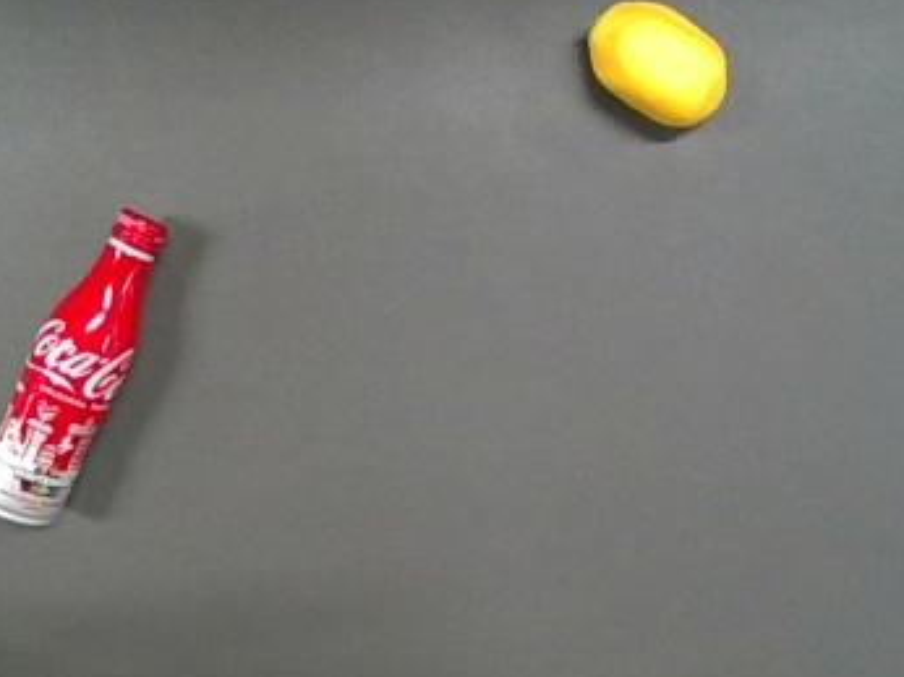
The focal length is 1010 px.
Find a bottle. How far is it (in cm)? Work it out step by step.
Location: (82, 351)
Opposite edges: (5, 516), (148, 217)
Span in the image = sqrt((148 - 5)^2 + (516 - 217)^2) = 331 px
Actual span: about 18.7 cm
Depth = focal length * actual span / span in the image = 1010 * 18.7 / 331 = 57.1 cm
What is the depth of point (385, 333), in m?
0.604
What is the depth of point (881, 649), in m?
0.626
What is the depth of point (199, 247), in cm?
59.8
